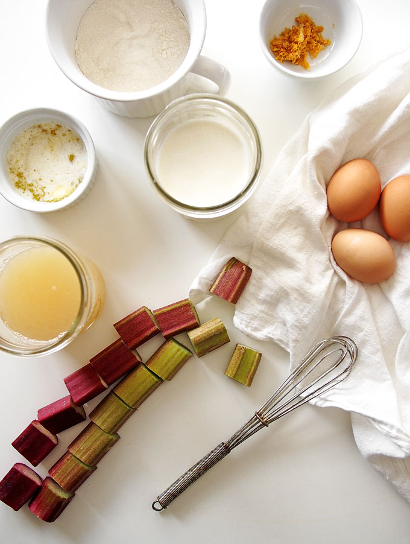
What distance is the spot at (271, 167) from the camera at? about 0.512 meters
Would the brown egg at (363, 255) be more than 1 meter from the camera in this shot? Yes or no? no
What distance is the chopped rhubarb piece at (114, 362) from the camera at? about 0.505 meters
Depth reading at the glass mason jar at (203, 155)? about 0.471 meters
